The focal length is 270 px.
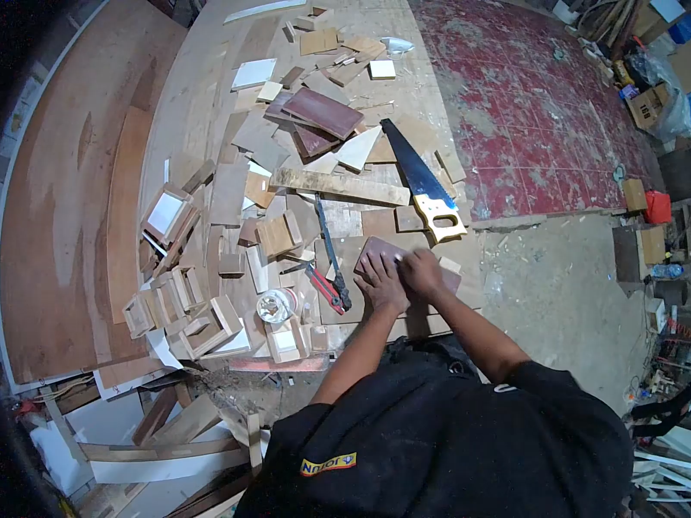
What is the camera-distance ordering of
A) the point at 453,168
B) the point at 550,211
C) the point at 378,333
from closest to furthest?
the point at 378,333 < the point at 453,168 < the point at 550,211

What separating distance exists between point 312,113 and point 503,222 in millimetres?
1197

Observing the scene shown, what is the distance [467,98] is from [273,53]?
3.962 ft

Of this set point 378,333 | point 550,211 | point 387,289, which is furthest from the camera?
point 550,211

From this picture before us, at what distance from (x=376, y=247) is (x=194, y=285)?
53.1 centimetres

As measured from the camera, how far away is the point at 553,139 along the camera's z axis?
1.272 m

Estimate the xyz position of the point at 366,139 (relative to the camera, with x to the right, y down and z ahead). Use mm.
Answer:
(52, -345, 712)

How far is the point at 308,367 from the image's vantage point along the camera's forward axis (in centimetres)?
77.3

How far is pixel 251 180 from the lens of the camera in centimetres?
73.3

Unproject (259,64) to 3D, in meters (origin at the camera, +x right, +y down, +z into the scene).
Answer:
(-0.350, -0.712, 0.750)

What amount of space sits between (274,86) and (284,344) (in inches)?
36.92

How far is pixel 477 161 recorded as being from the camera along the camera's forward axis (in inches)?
51.58

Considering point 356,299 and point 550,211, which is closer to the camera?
point 356,299

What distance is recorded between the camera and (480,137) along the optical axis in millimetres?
1321

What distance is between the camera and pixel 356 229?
722 millimetres

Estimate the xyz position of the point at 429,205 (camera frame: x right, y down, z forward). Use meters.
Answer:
(0.222, -0.146, 0.675)

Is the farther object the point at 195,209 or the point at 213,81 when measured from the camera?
the point at 213,81

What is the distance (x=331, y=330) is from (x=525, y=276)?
4.356 feet

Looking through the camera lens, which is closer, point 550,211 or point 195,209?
point 195,209

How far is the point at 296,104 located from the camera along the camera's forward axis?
673 mm

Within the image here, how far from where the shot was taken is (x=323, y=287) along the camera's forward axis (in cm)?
69.3

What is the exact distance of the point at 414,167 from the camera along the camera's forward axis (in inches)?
27.81

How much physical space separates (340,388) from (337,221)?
457 millimetres
